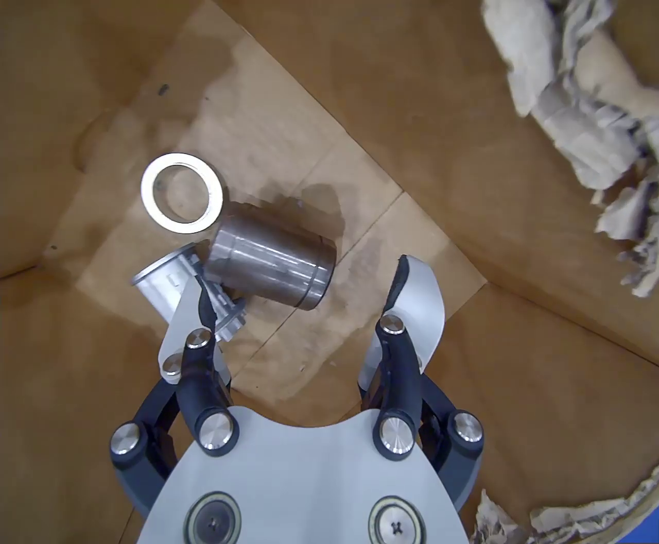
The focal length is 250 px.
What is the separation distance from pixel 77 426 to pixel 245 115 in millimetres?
209

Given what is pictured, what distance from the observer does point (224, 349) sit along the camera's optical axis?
20.4cm

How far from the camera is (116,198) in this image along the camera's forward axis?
0.160 meters

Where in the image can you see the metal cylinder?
(274, 267)

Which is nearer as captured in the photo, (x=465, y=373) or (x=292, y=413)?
(x=465, y=373)

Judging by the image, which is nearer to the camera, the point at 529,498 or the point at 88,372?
the point at 529,498

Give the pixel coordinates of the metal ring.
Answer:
[181, 194]

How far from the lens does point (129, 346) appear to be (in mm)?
184

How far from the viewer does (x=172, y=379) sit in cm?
7.6

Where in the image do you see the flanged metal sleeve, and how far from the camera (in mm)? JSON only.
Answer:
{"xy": [165, 281], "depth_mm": 146}

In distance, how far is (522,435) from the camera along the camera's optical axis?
12.2 cm

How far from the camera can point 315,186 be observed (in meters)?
0.174

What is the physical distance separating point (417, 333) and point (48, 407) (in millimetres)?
198

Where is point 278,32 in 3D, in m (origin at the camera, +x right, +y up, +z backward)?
(-0.019, 0.116, -0.117)

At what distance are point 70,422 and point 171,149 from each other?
0.172 m

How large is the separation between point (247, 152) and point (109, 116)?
84mm

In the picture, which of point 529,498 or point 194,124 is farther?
point 194,124

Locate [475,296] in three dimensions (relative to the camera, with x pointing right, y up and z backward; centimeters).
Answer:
(13.5, -2.7, -20.3)

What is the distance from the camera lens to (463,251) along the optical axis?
191mm

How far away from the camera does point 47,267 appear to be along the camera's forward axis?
16.9 cm
